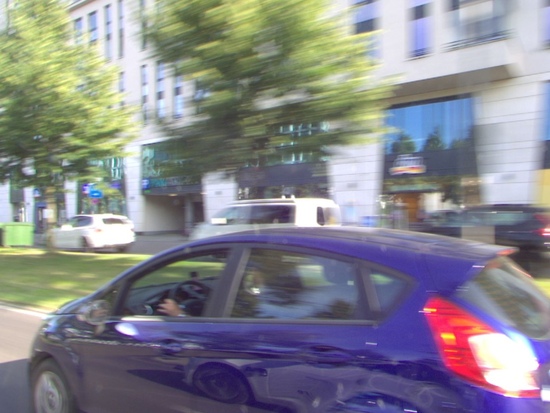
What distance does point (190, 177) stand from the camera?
10.6 m

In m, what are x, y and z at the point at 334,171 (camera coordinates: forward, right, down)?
(24.40, 3.44, -1.90)

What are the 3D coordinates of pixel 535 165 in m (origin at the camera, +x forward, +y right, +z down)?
(18.02, 11.51, -1.76)

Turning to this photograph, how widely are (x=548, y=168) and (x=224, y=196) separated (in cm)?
1948

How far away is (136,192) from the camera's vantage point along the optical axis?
35817 millimetres

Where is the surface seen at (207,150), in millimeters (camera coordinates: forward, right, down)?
(9559, -1429, -1155)

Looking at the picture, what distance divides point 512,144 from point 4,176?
20.8 metres

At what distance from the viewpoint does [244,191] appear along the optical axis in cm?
3271

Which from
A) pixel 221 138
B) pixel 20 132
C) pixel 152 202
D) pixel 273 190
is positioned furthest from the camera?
pixel 152 202

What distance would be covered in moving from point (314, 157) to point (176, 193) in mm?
26892

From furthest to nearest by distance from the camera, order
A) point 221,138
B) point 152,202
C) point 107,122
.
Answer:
point 152,202
point 107,122
point 221,138

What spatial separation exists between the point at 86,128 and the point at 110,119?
1216 millimetres

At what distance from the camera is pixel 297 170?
1032 inches

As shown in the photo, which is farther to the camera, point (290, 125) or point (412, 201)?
point (412, 201)

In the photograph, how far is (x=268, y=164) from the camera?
11.3 m

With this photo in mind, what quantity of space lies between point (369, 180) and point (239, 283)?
809 inches

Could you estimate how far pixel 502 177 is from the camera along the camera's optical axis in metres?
18.8

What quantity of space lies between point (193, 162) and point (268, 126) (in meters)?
2.57

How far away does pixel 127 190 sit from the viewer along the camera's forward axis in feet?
121

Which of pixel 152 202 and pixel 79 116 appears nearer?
pixel 79 116

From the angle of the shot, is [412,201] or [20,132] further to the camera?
[412,201]

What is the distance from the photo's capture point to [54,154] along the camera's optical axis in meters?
17.0

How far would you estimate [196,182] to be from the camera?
11366 mm
